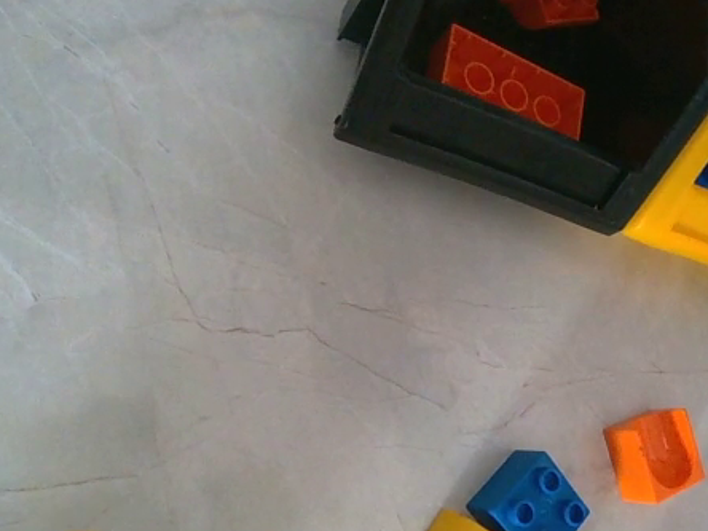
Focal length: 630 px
Which way across the photo must the small orange brick @ (654, 453) be dragged so that it reaches the blue brick @ (530, 504)? Answer right or left.
Answer: left
Is the small orange brick @ (654, 453) more than 2 cm wide from edge to edge?
Answer: Yep.
